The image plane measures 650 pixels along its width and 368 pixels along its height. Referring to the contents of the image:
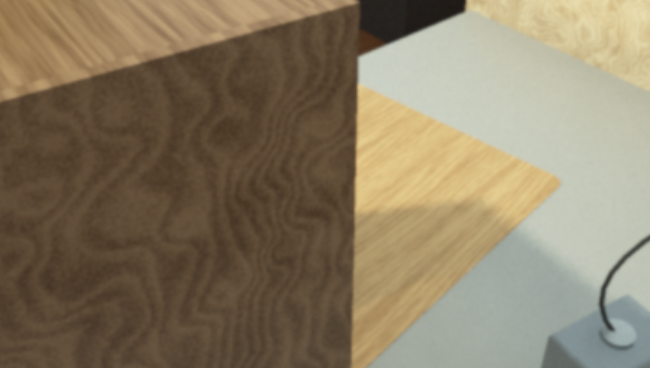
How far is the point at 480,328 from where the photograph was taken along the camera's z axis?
2.512ft

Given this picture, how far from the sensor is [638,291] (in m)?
0.801

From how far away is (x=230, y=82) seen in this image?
0.327 meters

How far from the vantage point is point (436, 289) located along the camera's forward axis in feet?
2.643

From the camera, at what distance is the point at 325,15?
33.6 cm

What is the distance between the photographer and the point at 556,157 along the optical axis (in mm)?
986

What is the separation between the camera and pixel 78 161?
12.11 inches

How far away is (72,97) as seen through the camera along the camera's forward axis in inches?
11.49

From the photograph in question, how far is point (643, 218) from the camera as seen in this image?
35.10 inches
